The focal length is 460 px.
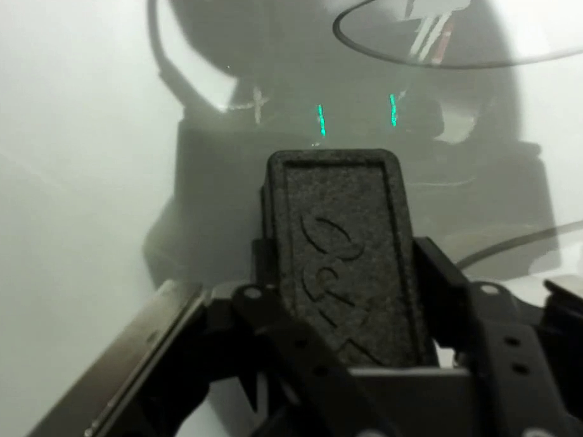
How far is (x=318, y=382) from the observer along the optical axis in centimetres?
8.3

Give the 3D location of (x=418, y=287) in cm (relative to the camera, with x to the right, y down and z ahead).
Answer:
(4.1, 2.3, 15.5)

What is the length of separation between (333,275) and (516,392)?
7.5 cm

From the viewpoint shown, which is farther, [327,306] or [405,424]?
[327,306]

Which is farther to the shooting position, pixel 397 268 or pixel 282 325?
pixel 397 268

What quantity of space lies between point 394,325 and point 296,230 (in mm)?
44

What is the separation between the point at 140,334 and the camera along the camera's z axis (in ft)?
0.33

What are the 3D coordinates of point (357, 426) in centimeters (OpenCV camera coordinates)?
(1.0, 3.2, 7.2)

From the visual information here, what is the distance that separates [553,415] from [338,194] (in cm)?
10.3

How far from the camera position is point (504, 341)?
0.325ft

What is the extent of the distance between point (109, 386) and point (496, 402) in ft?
0.23

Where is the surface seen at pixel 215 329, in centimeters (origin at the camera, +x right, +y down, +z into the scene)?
(-1.9, 2.8, 11.4)

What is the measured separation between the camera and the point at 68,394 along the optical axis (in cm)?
8.4

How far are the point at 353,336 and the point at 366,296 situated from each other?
0.01 meters

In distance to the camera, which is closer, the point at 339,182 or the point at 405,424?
the point at 405,424

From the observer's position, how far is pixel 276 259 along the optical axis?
0.15 m

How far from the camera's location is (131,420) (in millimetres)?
80

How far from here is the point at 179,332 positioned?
0.10m

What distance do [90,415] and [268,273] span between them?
65 millimetres

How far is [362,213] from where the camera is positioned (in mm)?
167

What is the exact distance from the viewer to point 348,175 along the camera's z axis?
17.4 centimetres
